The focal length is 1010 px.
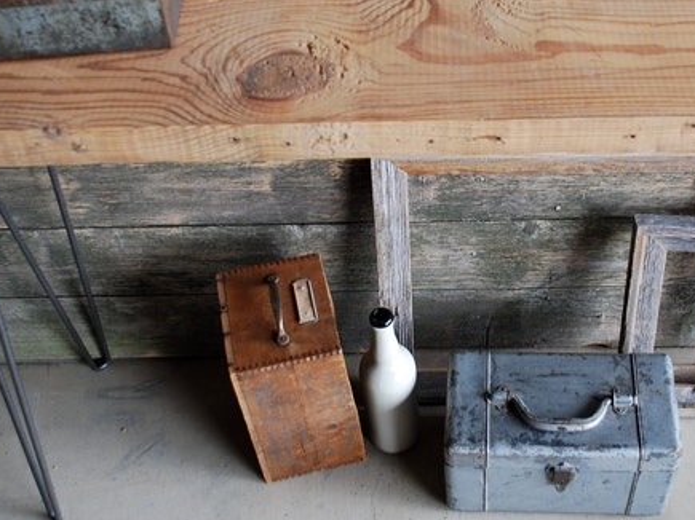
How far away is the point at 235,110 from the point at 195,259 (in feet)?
2.65

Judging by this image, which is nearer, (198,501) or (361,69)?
(361,69)

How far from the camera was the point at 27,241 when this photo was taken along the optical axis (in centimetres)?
207

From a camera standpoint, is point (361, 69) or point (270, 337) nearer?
point (361, 69)

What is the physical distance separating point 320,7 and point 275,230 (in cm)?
64

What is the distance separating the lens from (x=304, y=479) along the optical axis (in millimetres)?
2009

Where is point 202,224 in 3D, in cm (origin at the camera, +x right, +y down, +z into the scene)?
(-28, -7, 200)

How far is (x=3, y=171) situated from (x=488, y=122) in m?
1.09

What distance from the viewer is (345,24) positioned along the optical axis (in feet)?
4.61

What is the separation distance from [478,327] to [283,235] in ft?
1.53

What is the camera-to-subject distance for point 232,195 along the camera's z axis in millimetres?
1950

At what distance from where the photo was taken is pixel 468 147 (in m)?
1.28

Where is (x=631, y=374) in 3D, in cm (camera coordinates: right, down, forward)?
(52, 21, 181)

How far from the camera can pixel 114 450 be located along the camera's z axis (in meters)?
2.10

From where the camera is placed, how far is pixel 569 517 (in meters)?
1.88

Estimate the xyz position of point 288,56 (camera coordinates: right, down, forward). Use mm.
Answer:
(-79, -273, 1361)

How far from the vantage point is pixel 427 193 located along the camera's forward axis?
6.26ft

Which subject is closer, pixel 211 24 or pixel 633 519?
pixel 211 24

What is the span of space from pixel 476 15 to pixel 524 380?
28.2 inches

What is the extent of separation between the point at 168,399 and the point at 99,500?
0.26 metres

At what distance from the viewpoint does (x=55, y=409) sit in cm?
220
